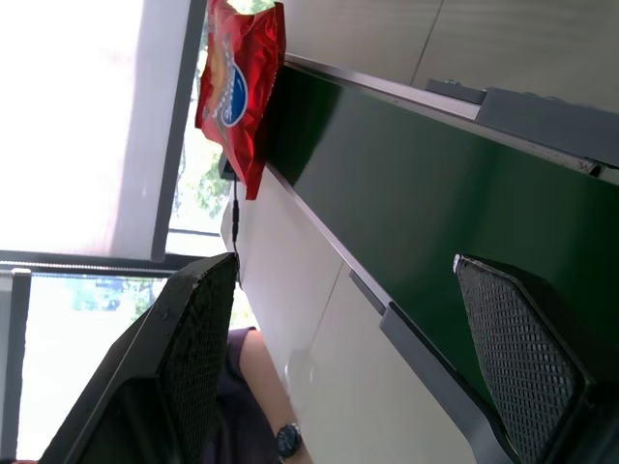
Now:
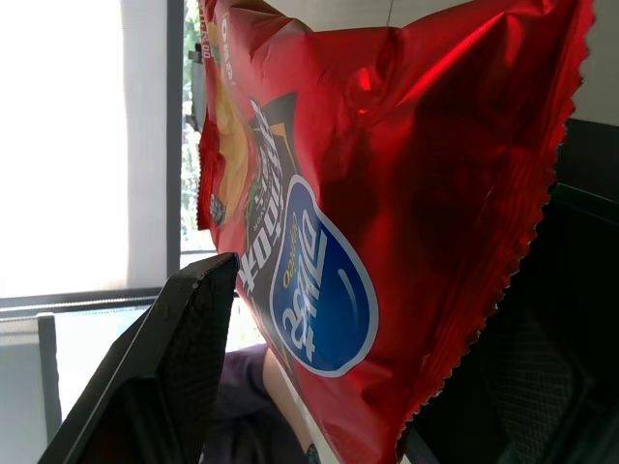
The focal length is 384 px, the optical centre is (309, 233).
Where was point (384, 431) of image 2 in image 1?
moved
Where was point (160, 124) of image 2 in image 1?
[167, 96]
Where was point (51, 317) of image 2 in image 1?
[28, 275]
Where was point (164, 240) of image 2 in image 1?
[154, 213]
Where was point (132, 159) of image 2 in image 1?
[134, 127]
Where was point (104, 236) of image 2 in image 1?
[94, 200]
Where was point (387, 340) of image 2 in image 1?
moved
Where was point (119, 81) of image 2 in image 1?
[133, 48]
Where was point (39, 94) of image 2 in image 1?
[49, 47]
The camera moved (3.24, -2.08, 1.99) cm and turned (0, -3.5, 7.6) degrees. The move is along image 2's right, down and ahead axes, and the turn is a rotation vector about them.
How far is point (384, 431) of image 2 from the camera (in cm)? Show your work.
Same point in image 1: it moved, so can't triangulate
Depth ≈ 7.4 cm
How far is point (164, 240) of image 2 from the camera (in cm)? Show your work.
Same point in image 1: (154, 213)
Lens distortion: small
With the camera's turn undone = (154, 213) rotated by (0, 3.5, -7.6) degrees = (179, 232)
Parallax in x = 179 − 164 = 15 px
Pixels from centre = 179 − 309 = -130 px
Depth = (focal length × move right − pixels from centre × move ahead) ÷ parallax = (384 × 3.24 − (-130) × 1.99) ÷ 15 = (1244.16 − (-258.7)) ÷ 15 = 1502.86 ÷ 15 = 100.2 cm
